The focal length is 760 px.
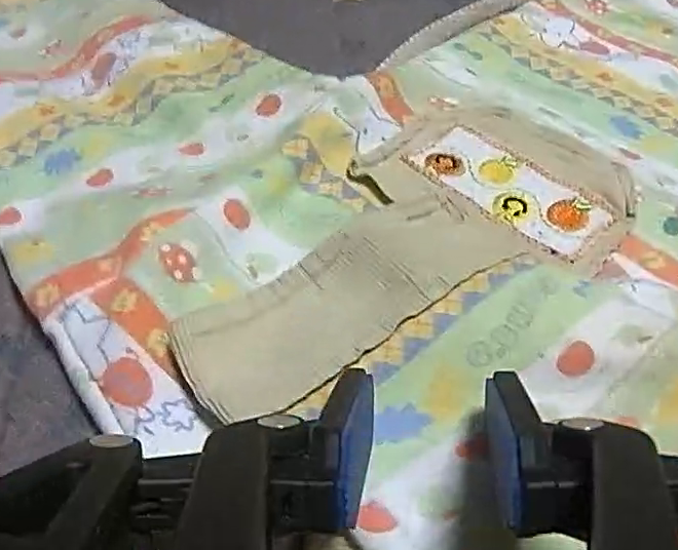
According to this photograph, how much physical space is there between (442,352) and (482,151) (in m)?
0.105

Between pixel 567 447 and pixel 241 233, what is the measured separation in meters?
0.139

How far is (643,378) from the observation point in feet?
0.547

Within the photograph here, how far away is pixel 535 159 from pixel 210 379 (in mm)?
140

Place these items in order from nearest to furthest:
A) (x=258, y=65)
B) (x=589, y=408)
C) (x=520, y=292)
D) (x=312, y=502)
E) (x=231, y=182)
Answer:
(x=312, y=502) → (x=589, y=408) → (x=520, y=292) → (x=231, y=182) → (x=258, y=65)

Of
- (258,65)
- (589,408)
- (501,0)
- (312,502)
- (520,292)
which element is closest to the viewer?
(312,502)

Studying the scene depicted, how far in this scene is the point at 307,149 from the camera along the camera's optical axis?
0.242m

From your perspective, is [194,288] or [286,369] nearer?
[286,369]

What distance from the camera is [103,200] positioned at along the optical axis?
0.231 metres

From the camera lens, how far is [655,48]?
311 mm

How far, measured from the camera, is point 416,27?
32.2 cm

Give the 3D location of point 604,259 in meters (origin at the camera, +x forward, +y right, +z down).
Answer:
(0.222, 0.080, -0.004)

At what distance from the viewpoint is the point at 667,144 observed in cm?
26.5

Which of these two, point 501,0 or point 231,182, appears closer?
point 231,182

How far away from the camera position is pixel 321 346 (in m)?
0.180

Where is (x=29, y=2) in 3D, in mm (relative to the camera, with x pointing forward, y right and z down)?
(336, -155, -128)

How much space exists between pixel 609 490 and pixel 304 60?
0.832 ft

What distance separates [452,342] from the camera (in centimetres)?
17.5

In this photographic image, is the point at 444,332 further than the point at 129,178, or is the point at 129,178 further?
the point at 129,178

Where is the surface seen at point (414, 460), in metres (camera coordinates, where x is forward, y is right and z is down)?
(0.155, 0.015, 0.039)

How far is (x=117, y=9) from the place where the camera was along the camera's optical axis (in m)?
0.312

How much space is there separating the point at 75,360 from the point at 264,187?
0.079 m

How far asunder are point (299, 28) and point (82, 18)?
98mm
